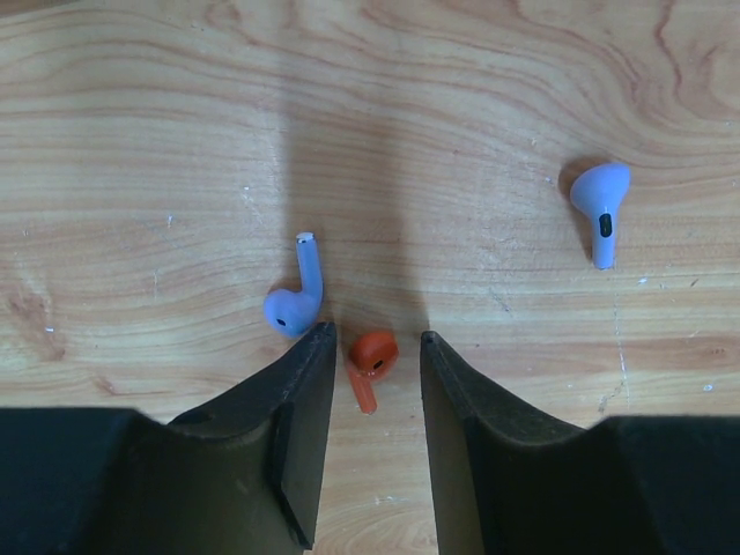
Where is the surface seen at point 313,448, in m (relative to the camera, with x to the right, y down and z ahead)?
(-0.015, 0.039, 0.107)

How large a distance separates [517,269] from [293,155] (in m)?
0.08

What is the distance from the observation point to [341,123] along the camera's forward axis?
124 millimetres

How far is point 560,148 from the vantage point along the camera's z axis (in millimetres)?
129

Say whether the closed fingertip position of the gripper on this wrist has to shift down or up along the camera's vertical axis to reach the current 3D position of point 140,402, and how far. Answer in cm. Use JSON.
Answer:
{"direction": "down", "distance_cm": 2.5}

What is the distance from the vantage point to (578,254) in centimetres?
14.2

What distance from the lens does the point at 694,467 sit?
32 mm

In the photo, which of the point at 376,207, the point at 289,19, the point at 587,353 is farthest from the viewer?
the point at 587,353

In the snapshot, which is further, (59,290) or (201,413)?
(59,290)

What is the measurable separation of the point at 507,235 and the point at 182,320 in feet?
0.35

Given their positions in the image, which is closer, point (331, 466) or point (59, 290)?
point (59, 290)

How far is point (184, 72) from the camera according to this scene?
11.8 centimetres

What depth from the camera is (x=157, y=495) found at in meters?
0.04

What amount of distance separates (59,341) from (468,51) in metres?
0.16

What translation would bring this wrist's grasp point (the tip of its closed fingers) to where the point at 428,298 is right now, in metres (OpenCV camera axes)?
(0.017, -0.013, -0.002)

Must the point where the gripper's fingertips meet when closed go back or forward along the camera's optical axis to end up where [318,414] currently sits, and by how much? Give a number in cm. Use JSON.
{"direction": "back", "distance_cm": 3.8}

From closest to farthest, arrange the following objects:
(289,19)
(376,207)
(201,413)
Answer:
1. (201,413)
2. (289,19)
3. (376,207)

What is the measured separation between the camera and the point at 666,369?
0.529 ft

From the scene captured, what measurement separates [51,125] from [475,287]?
0.13 metres

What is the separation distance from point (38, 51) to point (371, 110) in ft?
0.28

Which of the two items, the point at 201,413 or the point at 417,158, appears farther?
the point at 417,158

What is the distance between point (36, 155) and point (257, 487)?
121 millimetres

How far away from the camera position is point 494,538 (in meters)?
0.06

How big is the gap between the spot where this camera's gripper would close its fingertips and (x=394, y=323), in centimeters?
0.8

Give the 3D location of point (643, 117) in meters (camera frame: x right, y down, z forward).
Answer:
(0.075, -0.046, 0.126)

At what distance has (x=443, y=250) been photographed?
0.14m

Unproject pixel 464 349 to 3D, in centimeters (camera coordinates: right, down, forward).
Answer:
(3.0, 2.3, 15.5)
